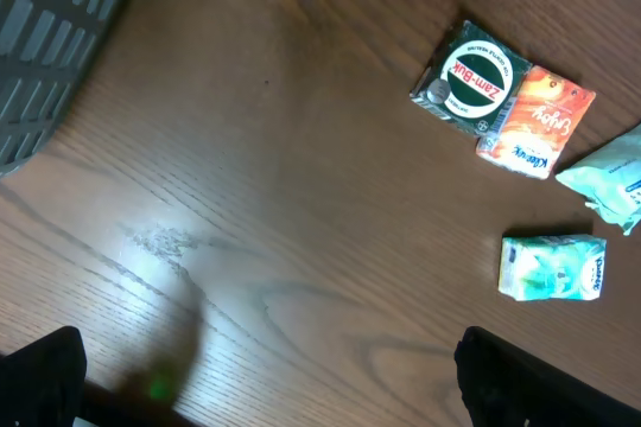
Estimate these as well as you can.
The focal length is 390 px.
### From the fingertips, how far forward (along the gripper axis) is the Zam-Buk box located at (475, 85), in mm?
Roughly 232 millimeters

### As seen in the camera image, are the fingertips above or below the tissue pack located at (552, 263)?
Below

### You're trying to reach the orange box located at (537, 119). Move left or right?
Right

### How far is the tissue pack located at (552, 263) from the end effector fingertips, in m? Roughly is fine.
Roughly 0.33 meters

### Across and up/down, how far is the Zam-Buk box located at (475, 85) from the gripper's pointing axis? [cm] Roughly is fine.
16 centimeters right; 3 centimeters up

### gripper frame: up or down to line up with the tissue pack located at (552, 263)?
Down

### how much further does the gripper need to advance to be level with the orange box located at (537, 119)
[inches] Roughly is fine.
Roughly 9 inches

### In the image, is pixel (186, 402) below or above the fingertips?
Below

